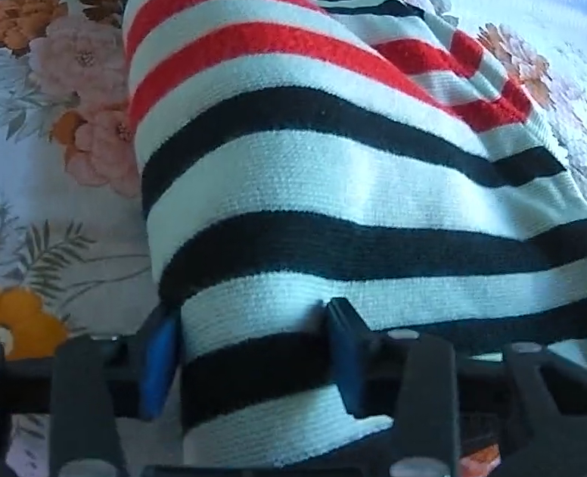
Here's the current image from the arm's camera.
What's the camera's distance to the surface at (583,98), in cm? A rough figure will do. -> About 50 cm.
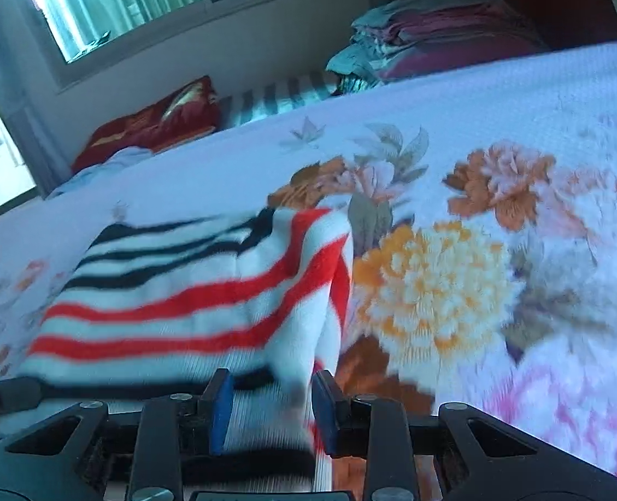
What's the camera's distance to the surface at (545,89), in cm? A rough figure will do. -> About 39 cm.
